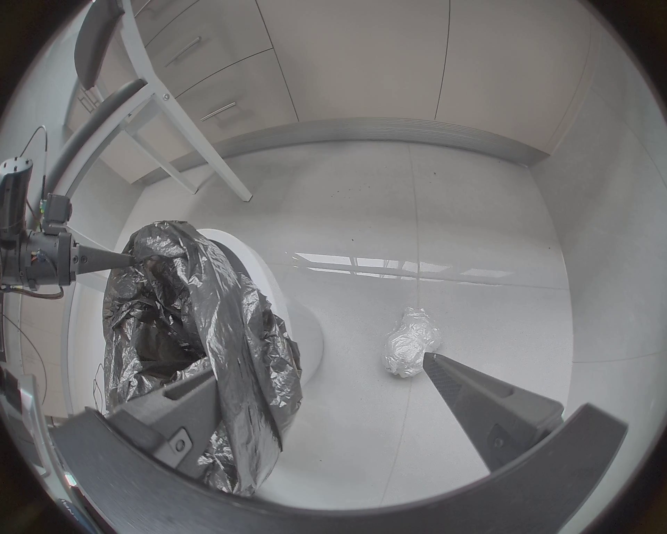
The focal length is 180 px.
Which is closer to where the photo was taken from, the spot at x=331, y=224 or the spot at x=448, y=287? The spot at x=448, y=287
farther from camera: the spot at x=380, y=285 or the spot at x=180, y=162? The spot at x=180, y=162
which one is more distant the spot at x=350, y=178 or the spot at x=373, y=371 The spot at x=350, y=178
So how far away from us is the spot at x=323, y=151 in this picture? ~53.0 centimetres
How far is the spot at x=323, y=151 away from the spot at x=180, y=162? ~74.1 centimetres
